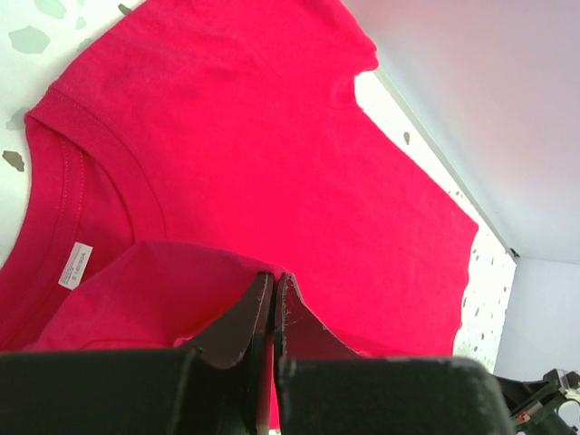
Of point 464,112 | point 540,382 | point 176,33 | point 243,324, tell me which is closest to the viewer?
point 243,324

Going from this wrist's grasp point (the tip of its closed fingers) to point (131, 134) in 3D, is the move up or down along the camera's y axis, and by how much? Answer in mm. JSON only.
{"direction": "up", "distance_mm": 81}

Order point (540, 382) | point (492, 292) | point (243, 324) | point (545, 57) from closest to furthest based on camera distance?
1. point (243, 324)
2. point (545, 57)
3. point (540, 382)
4. point (492, 292)

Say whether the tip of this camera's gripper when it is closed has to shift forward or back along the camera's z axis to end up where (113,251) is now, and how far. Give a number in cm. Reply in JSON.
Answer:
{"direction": "forward", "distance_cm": 8.1}

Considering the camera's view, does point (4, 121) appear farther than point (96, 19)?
No

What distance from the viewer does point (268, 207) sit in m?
0.319

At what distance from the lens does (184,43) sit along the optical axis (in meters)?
0.254

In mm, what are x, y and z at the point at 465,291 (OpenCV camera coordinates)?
(314, 131, 650)

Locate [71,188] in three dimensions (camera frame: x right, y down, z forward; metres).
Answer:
(-0.135, -0.020, 0.210)

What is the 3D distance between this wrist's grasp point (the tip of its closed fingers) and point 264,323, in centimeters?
5.7

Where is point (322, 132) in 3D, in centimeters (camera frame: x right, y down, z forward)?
(2.7, -8.9, 36.0)

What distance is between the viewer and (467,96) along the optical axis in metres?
0.437

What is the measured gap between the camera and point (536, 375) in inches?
30.97

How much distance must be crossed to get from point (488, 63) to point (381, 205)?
0.194 metres

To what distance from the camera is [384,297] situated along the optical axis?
0.462m

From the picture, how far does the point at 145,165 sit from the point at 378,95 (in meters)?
0.297

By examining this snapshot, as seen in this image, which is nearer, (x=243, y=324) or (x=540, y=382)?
(x=243, y=324)

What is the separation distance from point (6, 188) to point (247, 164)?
163mm

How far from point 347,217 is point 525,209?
0.458 meters

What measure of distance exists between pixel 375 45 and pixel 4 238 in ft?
1.293

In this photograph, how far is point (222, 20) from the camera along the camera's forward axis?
0.898ft

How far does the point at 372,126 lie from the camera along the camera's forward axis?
417 mm

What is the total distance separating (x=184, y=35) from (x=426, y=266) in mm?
446

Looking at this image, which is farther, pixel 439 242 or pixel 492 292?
pixel 492 292

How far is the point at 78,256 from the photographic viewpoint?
21.3cm

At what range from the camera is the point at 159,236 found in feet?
0.826

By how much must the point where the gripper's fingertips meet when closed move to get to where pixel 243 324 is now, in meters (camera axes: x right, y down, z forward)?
(-0.005, 0.002, -0.059)
